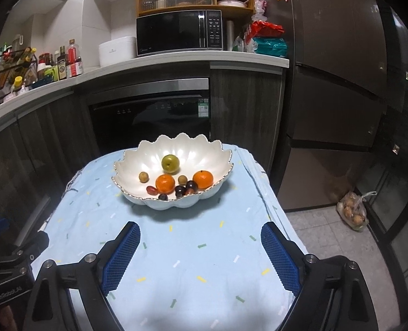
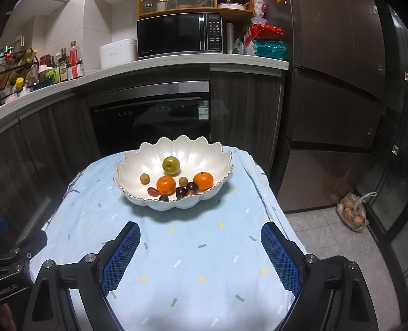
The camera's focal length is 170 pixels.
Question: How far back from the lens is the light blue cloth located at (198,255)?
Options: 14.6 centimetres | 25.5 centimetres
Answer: 25.5 centimetres

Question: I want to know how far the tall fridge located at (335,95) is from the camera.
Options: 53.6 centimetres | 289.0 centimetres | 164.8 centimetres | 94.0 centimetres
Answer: 53.6 centimetres

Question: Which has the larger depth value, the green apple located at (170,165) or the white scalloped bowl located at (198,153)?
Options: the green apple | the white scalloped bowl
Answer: the white scalloped bowl

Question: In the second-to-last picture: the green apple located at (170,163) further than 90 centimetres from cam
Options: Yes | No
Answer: No

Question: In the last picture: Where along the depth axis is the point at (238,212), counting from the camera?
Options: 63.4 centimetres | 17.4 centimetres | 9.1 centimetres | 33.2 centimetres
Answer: 33.2 centimetres

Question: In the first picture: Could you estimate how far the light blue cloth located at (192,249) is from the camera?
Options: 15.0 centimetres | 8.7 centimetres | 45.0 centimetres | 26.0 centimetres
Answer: 26.0 centimetres

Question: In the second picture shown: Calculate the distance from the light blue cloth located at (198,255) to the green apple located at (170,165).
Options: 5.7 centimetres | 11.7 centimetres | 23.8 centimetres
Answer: 23.8 centimetres

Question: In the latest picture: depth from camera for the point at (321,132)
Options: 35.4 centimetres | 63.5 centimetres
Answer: 63.5 centimetres

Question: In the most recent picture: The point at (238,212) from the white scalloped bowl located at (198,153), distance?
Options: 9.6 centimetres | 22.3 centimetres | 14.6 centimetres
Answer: 22.3 centimetres

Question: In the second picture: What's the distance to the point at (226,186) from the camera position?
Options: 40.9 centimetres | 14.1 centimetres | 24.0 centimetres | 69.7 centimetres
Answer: 40.9 centimetres

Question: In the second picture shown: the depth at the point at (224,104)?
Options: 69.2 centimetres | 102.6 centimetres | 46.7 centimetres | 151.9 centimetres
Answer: 69.2 centimetres

